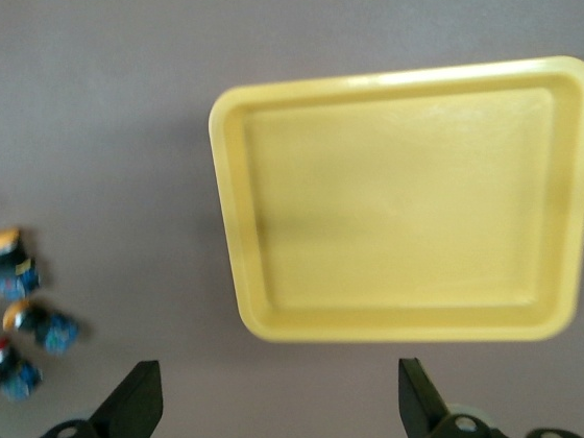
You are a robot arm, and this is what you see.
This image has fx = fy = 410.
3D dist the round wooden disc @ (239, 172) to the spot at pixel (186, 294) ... can't see any round wooden disc
